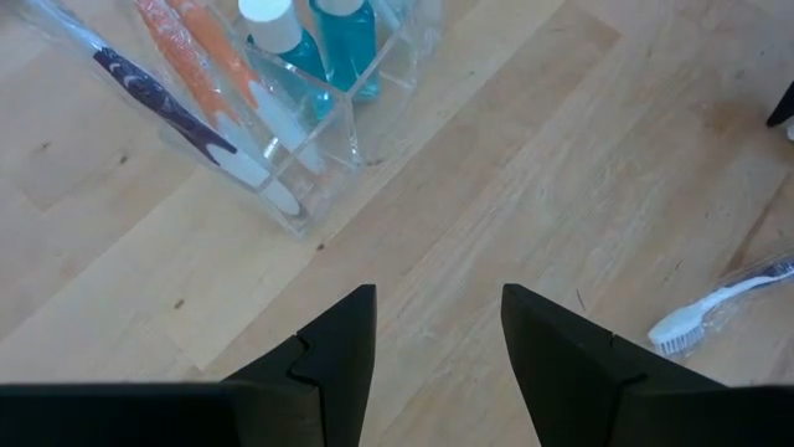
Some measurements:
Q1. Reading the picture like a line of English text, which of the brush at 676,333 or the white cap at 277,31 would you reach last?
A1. the brush

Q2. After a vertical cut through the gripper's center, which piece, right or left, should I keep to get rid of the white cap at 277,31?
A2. right

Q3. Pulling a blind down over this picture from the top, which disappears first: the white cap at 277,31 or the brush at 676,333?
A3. the white cap

